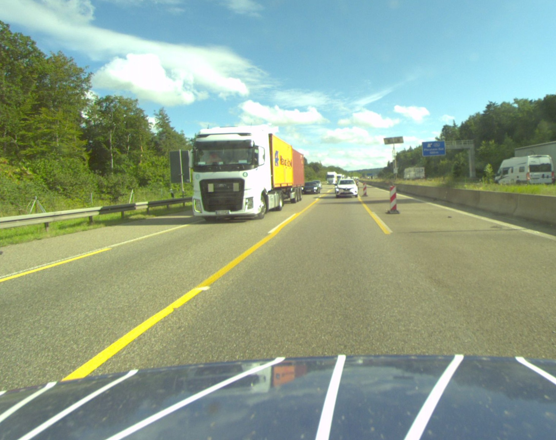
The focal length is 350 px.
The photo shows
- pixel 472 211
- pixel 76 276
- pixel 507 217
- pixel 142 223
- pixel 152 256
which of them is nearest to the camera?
pixel 76 276

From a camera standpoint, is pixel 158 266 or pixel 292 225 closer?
pixel 158 266

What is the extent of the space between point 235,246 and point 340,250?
9.42ft

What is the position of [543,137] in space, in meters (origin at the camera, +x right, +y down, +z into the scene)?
(45.19, -13.63, 50.65)

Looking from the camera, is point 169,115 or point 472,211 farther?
point 169,115

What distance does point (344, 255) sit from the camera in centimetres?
768

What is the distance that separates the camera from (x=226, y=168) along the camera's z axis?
13.6 metres

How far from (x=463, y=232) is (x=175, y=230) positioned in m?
9.88

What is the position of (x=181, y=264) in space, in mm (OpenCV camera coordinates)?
(-1902, 882, 7924)

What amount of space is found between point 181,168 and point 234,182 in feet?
33.9

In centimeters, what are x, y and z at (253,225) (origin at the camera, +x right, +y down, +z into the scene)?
(-80, 18, 1378)

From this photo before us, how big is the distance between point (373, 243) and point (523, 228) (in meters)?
4.89

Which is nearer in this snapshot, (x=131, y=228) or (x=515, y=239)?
(x=515, y=239)

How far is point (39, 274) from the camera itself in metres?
7.98

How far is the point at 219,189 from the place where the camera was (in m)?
13.5

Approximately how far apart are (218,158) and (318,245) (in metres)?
7.59

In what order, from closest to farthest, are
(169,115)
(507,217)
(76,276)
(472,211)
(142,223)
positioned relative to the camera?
(76,276) → (507,217) → (472,211) → (142,223) → (169,115)

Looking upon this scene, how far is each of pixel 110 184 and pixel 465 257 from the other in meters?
29.2

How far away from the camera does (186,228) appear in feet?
45.8

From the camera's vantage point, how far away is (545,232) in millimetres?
8271

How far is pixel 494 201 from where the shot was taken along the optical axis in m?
13.1

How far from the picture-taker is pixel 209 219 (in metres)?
14.2

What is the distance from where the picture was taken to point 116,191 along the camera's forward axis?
29.7 meters
